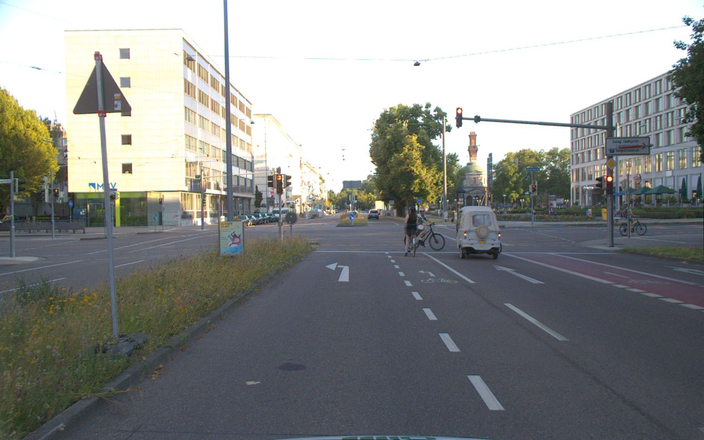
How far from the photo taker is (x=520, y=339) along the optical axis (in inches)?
288

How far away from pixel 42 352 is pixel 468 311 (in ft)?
19.3

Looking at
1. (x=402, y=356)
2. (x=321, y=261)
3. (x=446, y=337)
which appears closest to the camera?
(x=402, y=356)

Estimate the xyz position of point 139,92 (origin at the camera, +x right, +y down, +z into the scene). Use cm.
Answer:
(-2641, -1435, 7179)

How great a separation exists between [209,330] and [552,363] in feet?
13.6

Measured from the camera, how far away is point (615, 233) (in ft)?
120

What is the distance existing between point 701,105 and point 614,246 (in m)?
6.68

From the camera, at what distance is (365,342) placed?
7013 millimetres

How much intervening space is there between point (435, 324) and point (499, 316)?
1.22 meters

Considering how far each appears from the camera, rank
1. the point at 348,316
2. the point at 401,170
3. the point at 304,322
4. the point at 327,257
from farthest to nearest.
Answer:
the point at 401,170 > the point at 327,257 > the point at 348,316 > the point at 304,322

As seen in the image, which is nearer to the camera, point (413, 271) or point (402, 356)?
point (402, 356)

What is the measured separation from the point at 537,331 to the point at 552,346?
2.70 ft

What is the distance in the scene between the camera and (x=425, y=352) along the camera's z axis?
6.54 metres

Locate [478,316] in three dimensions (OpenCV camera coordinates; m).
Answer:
(1.81, 1.42, 8.87)

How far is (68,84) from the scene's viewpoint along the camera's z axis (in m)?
71.3

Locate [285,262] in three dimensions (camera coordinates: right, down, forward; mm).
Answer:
(-1982, 1196, 16243)

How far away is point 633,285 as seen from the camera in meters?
12.7

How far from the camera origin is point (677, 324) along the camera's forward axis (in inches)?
326

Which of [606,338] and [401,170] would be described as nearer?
[606,338]

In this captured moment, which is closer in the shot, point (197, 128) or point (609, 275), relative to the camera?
point (609, 275)

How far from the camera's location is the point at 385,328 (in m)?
7.89

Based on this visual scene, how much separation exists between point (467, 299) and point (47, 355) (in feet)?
22.8

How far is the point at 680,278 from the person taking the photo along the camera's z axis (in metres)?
14.1
